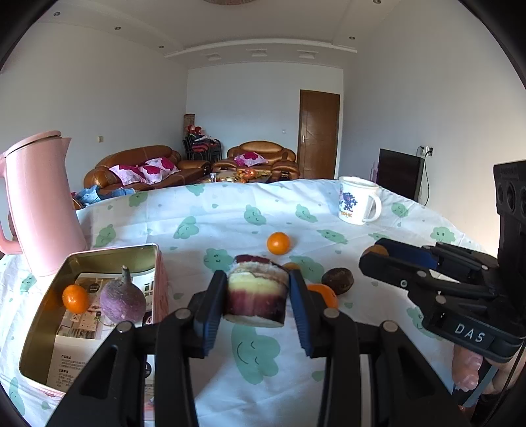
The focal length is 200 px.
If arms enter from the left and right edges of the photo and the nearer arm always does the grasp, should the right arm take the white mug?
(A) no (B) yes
B
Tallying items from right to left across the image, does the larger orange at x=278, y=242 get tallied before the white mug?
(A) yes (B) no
B
